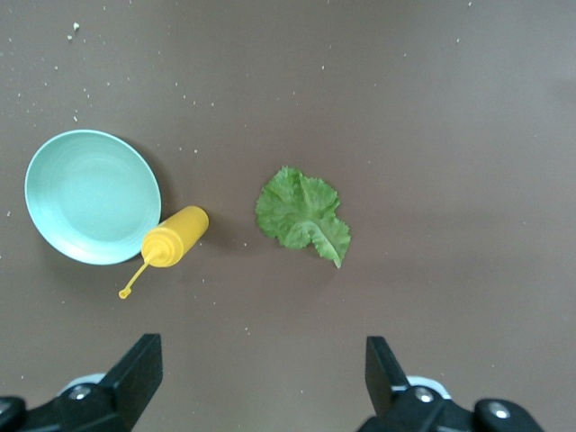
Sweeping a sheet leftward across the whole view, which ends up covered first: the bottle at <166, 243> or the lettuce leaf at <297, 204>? the lettuce leaf
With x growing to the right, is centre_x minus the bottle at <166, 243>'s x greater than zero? yes
